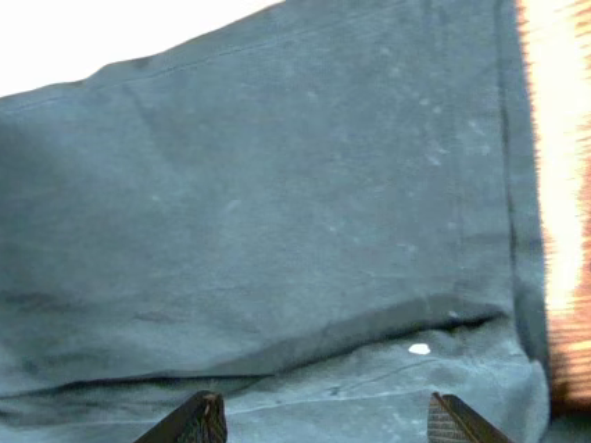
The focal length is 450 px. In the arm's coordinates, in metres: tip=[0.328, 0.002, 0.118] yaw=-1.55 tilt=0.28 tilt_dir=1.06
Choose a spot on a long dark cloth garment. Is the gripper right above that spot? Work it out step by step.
Long dark cloth garment: at (229, 217)
Spot straight below the gripper: (393, 248)
Gap right in the image ≈ -0.086 m
Gap up in the image ≈ 0.010 m
Image right, in the arm's axes = (cos(yaw), sin(yaw)) = (cos(-1.55), sin(-1.55)) = (0.021, -1.000)
Image up, in the arm's axes = (-sin(yaw), cos(yaw)) = (1.000, 0.021)
Move = gap right × image right + gap up × image up = -0.086 × (0.021, -1.000) + 0.010 × (1.000, 0.021) = (0.008, 0.086) m
Goal = tip + move = (0.328, 0.002) + (0.008, 0.086) = (0.336, 0.088) m
Distance to move = √(0.008² + 0.086²) = 0.086 m
Lined up (within 0.02 m)? 0.086 ≥ 0.02, so no
